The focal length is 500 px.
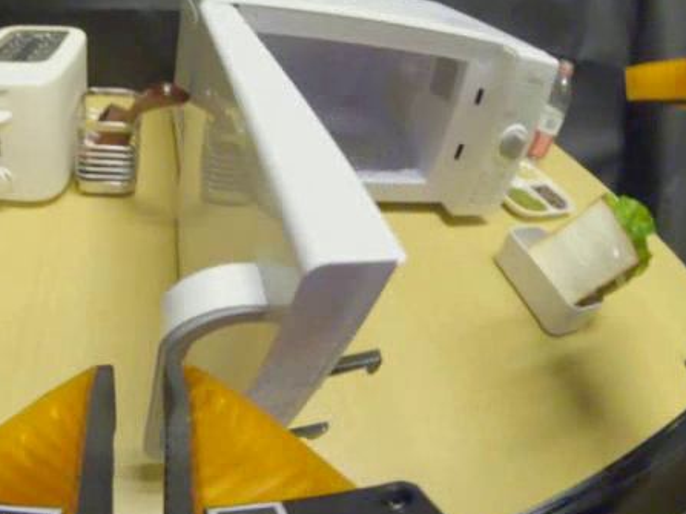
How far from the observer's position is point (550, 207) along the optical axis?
80.7cm

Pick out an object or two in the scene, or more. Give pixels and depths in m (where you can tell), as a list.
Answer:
- white toaster [14,109]: 0.374 m
- wire holder [106,143]
- white microwave [425,95]: 0.644 m

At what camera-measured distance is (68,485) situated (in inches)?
2.94

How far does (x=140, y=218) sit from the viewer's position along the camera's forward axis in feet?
1.699

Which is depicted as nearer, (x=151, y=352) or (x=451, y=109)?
(x=151, y=352)

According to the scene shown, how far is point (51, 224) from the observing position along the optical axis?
456mm

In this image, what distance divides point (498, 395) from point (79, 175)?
54.2cm

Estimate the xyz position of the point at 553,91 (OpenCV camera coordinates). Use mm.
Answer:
(414, -297, 803)

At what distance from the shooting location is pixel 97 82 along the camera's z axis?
0.694 metres

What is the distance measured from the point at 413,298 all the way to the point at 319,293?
0.428m

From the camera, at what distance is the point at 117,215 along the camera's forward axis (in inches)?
19.95

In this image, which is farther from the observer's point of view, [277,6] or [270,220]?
[277,6]

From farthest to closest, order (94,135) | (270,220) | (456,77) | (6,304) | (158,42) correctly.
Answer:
(158,42), (456,77), (94,135), (6,304), (270,220)

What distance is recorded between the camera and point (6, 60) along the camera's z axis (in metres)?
0.382

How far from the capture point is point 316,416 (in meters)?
0.392

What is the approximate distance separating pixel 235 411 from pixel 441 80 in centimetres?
59.1

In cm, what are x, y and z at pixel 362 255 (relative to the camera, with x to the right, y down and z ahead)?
(0.5, 0.0, 12.6)

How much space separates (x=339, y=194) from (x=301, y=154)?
2.8 centimetres
